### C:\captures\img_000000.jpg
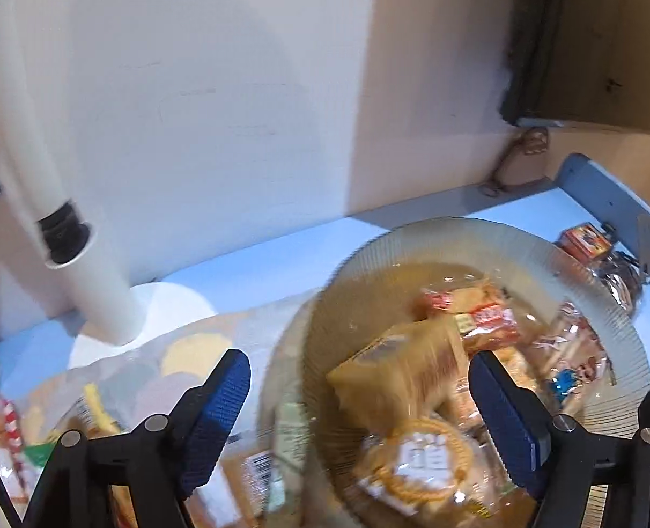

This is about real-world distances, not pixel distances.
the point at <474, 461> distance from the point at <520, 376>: 84mm
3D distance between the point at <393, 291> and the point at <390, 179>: 171mm
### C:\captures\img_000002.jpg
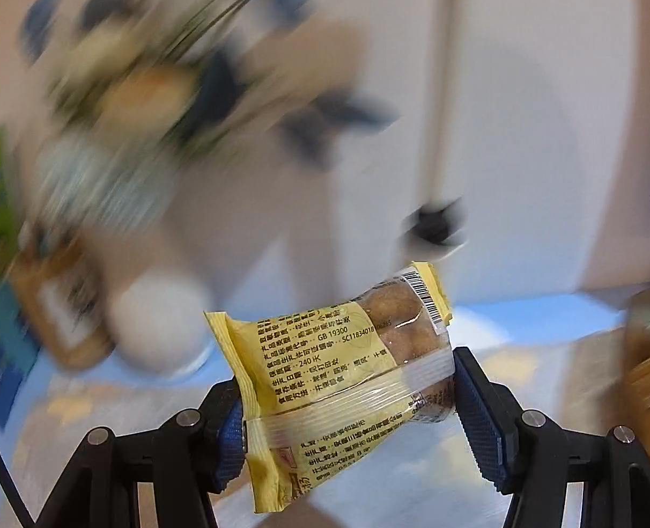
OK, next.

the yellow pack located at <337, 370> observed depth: 91mm
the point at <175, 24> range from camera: 139mm
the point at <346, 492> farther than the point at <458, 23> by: 37mm
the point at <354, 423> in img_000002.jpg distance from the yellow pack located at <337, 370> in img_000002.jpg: 16mm
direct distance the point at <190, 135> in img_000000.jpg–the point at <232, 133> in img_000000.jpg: 36mm
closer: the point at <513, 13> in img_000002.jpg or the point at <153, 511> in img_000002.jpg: The point at <153, 511> in img_000002.jpg
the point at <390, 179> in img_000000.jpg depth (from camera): 372mm
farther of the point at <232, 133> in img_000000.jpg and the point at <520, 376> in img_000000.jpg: The point at <232, 133> in img_000000.jpg
